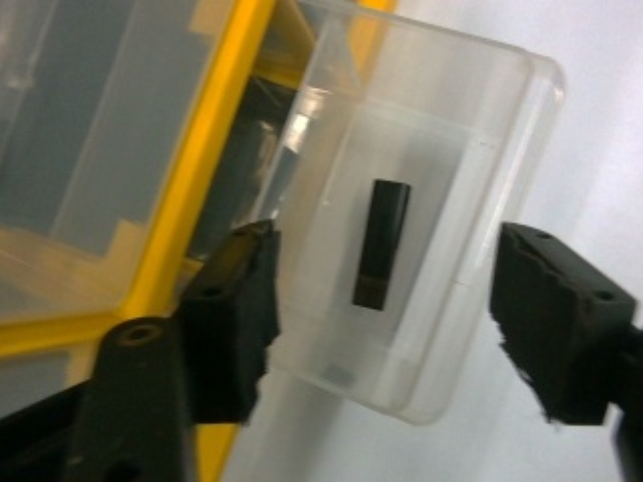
Query: How far off is pixel (x=465, y=422) from whoever took this picture?
Result: Approx. 221 mm.
Query: What is the Euclidean distance between pixel (x=23, y=344) and pixel (x=567, y=203)?
Result: Approx. 227 mm.
Query: Can you tell if pixel (x=567, y=203) is more than 140 mm away from the camera?
Result: Yes.
